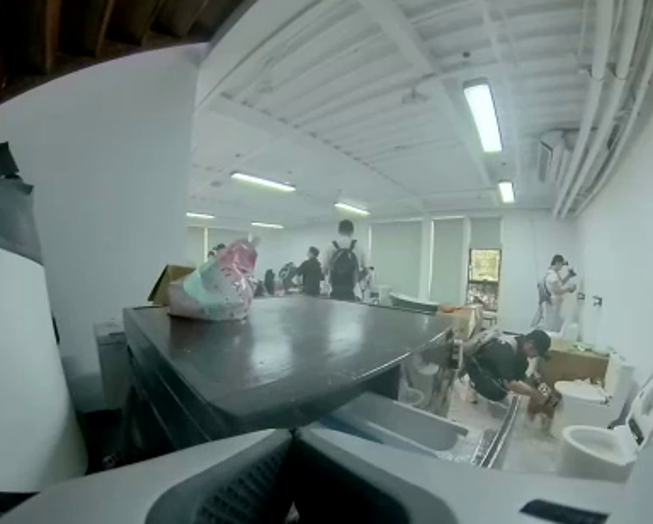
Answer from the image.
Report the point-to-point distance between the surface at (x=228, y=324) and the surface at (x=512, y=179). Answer in feet. Answer: 15.4 feet
Checking: how far is the surface at (x=68, y=291) from my camera right now, in feet? Answer: 3.2 feet
what is distance of the surface at (x=266, y=72) to the camera
Answer in feet. Answer: 6.5 feet
how far away is the surface at (x=210, y=308) from the camera in this shot
Answer in feet. Answer: 1.4 feet
